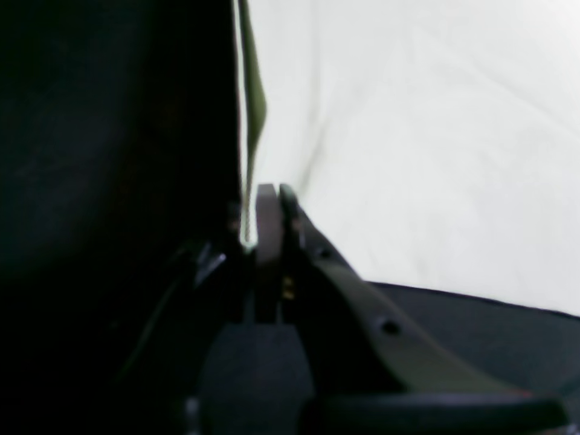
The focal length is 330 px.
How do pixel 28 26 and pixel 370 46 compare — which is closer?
pixel 28 26

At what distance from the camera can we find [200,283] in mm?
77

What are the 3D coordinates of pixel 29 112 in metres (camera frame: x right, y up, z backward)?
(-0.098, 0.040, -0.115)

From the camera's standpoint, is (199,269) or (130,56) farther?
(130,56)

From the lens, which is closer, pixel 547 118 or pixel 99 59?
pixel 99 59

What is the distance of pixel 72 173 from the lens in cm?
12.3

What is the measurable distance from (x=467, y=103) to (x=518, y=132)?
0.157 ft

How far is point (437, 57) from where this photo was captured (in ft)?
0.680

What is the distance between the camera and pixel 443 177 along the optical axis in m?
0.208

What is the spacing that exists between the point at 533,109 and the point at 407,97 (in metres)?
0.112

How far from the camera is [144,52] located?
0.436 feet

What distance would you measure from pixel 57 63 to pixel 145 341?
119 mm

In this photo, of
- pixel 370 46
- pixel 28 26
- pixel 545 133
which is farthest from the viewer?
pixel 545 133

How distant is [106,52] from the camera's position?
126mm

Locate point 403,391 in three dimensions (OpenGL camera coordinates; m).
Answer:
(0.018, -0.027, -0.053)

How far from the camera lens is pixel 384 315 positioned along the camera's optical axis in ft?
0.226

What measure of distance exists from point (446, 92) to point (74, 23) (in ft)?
0.656

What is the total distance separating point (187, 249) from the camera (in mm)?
85

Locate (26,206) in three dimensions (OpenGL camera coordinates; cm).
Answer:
(-10.1, 0.4, -11.6)

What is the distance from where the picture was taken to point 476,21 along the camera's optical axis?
8.79 inches

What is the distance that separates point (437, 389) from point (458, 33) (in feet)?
0.754

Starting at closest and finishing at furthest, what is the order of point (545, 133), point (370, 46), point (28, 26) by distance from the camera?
point (28, 26) → point (370, 46) → point (545, 133)

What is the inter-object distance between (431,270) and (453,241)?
0.024 m
